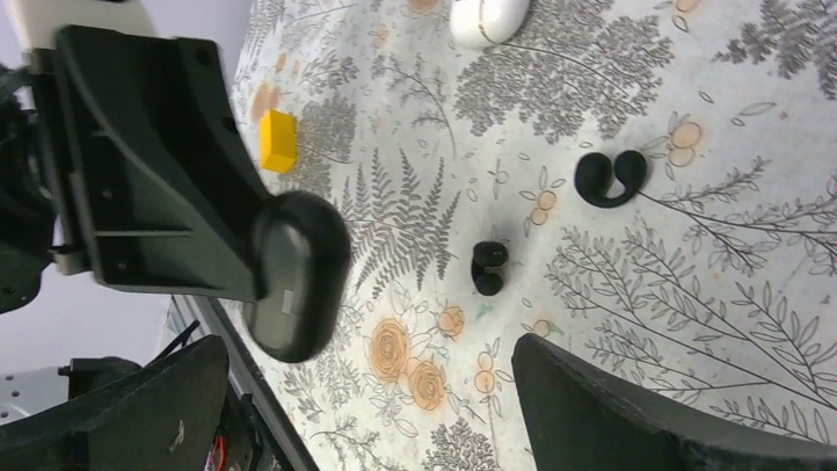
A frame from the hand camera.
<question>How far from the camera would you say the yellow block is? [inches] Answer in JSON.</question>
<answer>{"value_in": 17.9}</answer>
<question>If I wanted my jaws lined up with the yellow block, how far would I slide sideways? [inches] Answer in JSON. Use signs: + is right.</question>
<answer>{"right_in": -3.4}</answer>
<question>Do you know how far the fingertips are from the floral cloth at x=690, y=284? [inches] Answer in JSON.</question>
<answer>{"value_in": 4.6}</answer>
